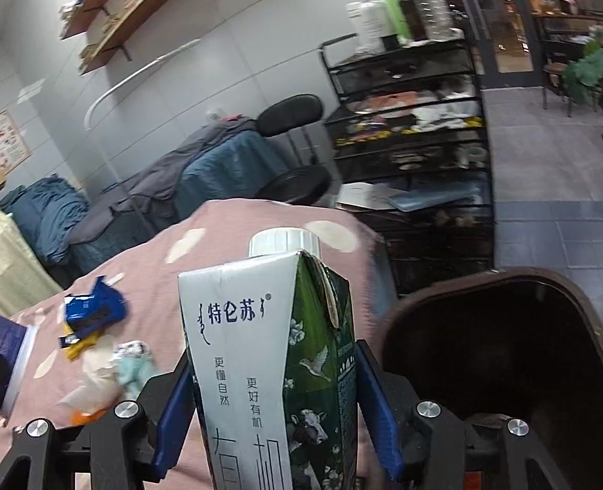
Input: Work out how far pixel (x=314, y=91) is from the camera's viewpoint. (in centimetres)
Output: 123.2cm
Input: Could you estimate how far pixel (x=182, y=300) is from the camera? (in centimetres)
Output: 9.1cm
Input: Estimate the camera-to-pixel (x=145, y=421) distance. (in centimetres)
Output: 6.6cm
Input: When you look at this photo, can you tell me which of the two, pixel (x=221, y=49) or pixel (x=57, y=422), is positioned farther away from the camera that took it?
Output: pixel (x=221, y=49)
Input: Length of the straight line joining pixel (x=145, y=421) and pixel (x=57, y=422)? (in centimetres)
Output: 35.3cm
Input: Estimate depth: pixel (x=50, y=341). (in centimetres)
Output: 46.2cm
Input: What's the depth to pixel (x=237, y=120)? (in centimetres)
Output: 131.1cm
